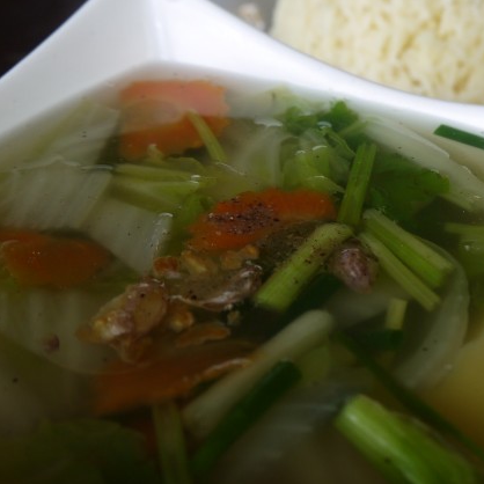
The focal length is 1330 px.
### depth of the green leafy vegetable seen at [408, 456]
(Unit: centimeters) Reply in plain English.
Somewhere near 26.4 cm.

### the depth at the orange carrot slice seen at [169, 116] in centimeters? Reply in plain English.
I'd estimate 36.4 cm.

